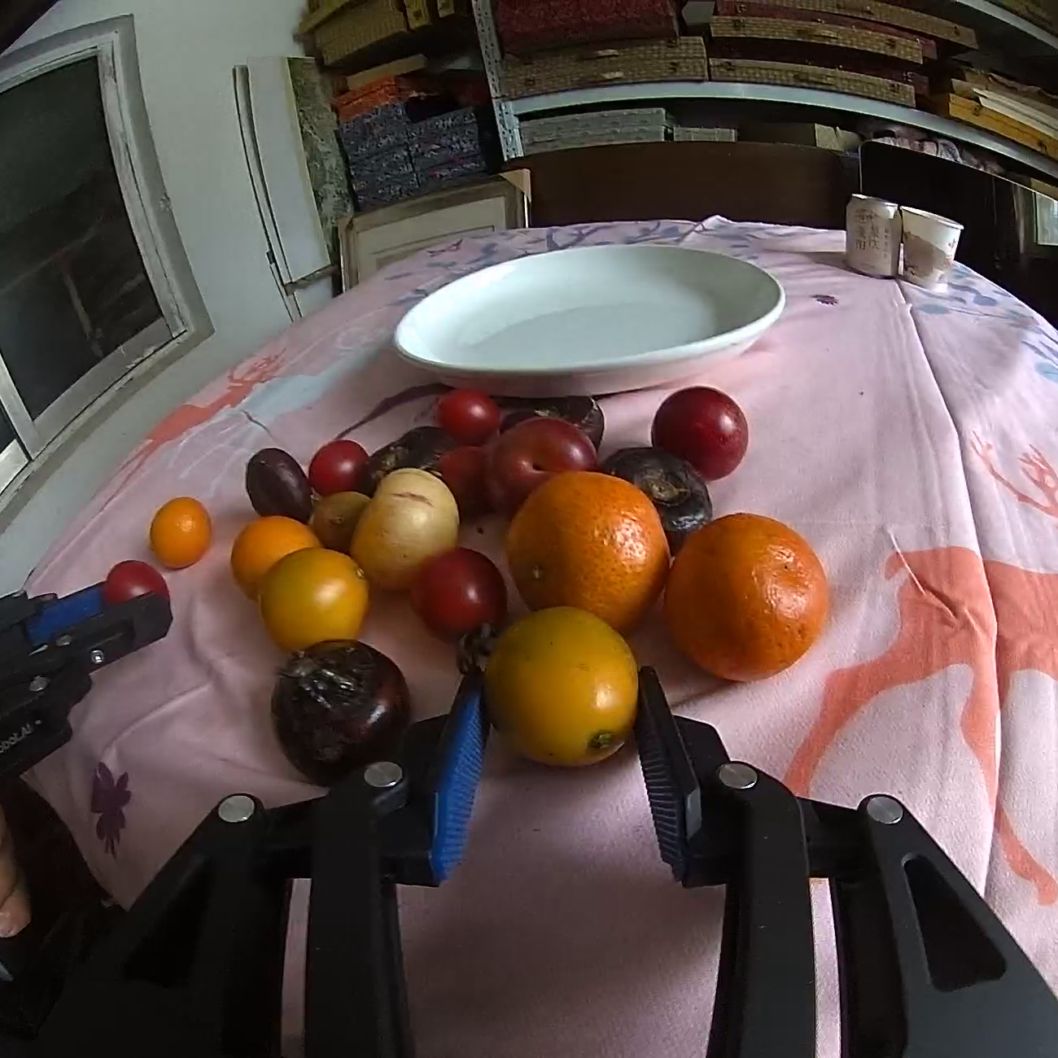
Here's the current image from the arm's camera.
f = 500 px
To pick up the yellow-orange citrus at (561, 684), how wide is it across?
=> 3.5 cm.
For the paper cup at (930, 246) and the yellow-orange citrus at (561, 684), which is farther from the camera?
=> The paper cup.
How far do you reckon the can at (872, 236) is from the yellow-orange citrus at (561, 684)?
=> 55.7 cm.
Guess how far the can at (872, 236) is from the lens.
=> 37.3 cm.
